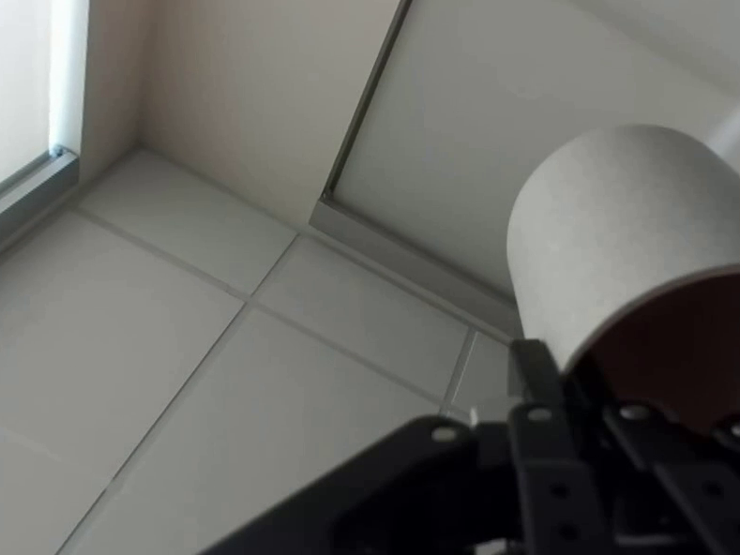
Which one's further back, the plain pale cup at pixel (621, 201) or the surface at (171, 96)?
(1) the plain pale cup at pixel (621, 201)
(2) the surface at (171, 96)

2

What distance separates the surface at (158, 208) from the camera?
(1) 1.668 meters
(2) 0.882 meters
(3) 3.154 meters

1

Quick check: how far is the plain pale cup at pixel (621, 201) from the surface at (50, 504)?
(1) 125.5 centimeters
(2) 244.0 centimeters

1

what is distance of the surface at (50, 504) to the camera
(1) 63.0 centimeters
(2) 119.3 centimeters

2

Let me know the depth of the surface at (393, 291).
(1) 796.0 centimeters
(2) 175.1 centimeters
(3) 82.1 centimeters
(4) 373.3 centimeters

2

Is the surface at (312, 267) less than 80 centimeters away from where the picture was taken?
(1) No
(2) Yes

1

